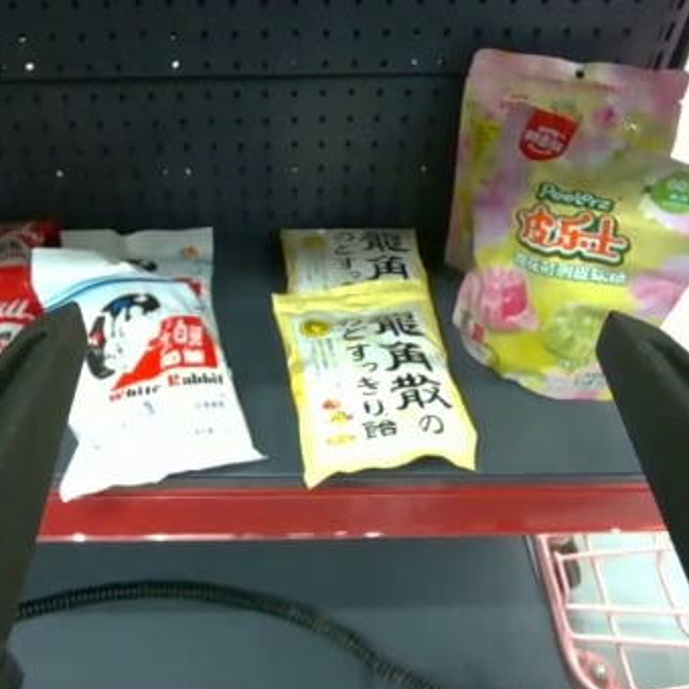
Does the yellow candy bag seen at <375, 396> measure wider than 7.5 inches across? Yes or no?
No
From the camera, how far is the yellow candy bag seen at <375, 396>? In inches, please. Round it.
Around 19 inches
